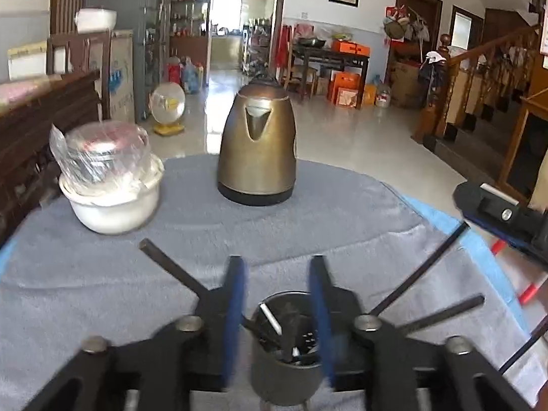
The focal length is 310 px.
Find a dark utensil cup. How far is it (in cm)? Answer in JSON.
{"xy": [281, 384], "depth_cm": 22.3}
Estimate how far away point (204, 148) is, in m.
2.304
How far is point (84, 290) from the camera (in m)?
0.336
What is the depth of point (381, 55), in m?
4.412
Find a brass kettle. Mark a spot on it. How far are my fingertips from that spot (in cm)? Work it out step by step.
Where the fingertips would meet: at (272, 266), depth ≈ 13.1 cm
Brass kettle: at (256, 157), depth ≈ 52.7 cm
Ahead = object depth - fingertip depth = 52.7 - 13.1 = 39.6 cm
Right of the fingertips ≈ -2.9 cm
Down from the fingertips ≈ -8.4 cm
Distance = sqrt(ahead^2 + right^2 + down^2) = sqrt(39.6^2 + (-2.9)^2 + (-8.4)^2) = 40.6 cm
